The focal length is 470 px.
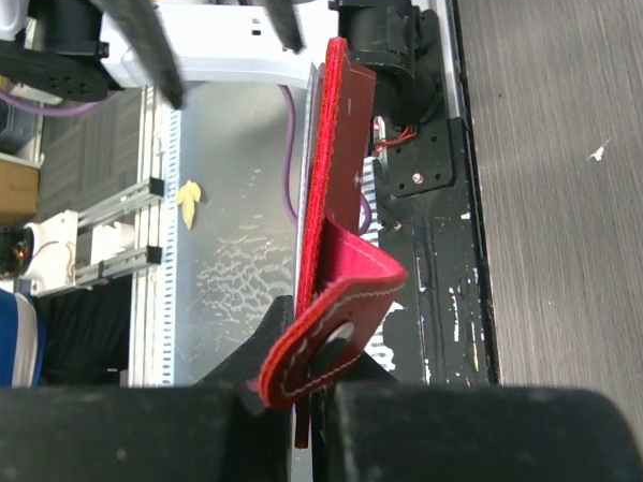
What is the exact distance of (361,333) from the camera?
88 mm

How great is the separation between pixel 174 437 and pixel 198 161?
2.401ft

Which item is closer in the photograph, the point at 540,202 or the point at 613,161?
the point at 613,161

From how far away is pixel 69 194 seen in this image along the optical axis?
2.945 meters

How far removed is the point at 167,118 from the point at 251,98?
209mm

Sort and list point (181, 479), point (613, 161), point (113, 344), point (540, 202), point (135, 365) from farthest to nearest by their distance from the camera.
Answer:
1. point (113, 344)
2. point (135, 365)
3. point (540, 202)
4. point (613, 161)
5. point (181, 479)

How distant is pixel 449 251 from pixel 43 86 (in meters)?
0.390

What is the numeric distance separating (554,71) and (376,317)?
41.8 cm

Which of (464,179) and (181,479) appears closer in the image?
(181,479)

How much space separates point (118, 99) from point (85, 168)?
1.601 feet

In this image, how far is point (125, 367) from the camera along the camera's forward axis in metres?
1.024

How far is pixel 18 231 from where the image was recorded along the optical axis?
2.825 feet

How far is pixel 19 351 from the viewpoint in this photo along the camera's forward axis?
0.921 m

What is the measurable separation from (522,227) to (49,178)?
11.495ft

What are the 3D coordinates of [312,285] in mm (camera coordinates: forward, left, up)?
(102, 2, -10)

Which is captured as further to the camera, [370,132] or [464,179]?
[370,132]

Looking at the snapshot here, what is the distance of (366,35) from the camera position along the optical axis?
37.6 centimetres

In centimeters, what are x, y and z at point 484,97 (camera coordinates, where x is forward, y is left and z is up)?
(45.4, -15.8, 13.9)

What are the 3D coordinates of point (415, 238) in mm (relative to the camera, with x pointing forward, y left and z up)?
(472, -95, 2)

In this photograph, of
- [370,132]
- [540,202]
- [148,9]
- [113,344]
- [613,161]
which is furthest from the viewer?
[113,344]

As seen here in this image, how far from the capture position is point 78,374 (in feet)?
3.128

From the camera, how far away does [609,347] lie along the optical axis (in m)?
0.358

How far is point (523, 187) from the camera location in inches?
16.46
